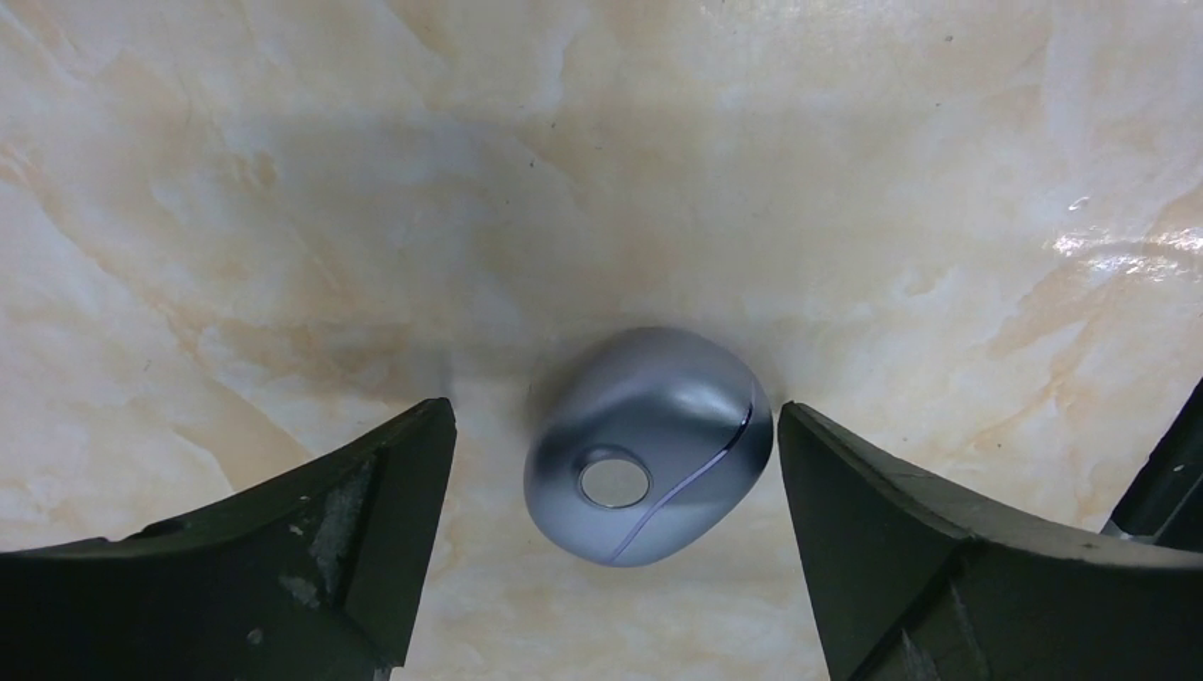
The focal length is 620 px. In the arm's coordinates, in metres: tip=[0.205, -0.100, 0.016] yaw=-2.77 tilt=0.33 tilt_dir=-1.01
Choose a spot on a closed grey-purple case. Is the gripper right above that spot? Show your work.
Closed grey-purple case: at (651, 444)
Going straight down, the gripper lands at: (611, 420)
Offset right in the picture ≈ 0.010 m
Offset up in the picture ≈ 0.008 m (measured in the arm's xy plane; from this camera angle, the point appears below the landing spot)
Picture right, in the arm's axes = (cos(yaw), sin(yaw)) = (cos(-2.77), sin(-2.77)) = (-0.932, -0.363)
Picture up, in the arm's axes = (-sin(yaw), cos(yaw)) = (0.363, -0.932)
Move = offset right × picture right + offset up × picture up = 0.010 × (-0.932, -0.363) + 0.008 × (0.363, -0.932) = (-0.006, -0.011) m
New position = tip + move = (0.205, -0.100) + (-0.006, -0.011) = (0.199, -0.111) m
Distance to move = √((-0.006)² + (-0.011)²) = 0.013 m
Lined up (within 0.02 m)? 0.013 < 0.02, so yes
